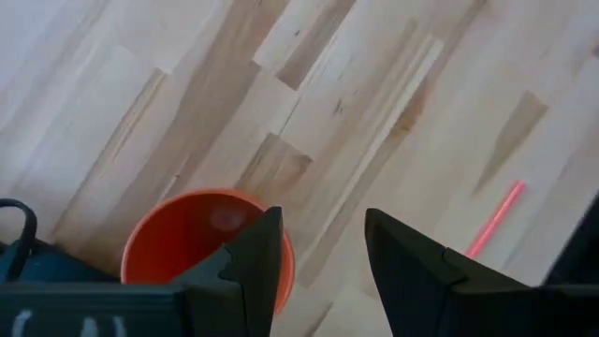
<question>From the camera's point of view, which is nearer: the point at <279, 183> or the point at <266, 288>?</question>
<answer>The point at <266, 288></answer>
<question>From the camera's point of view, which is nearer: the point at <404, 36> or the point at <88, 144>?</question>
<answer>The point at <88, 144></answer>
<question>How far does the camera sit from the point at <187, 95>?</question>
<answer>~24.1 cm</answer>
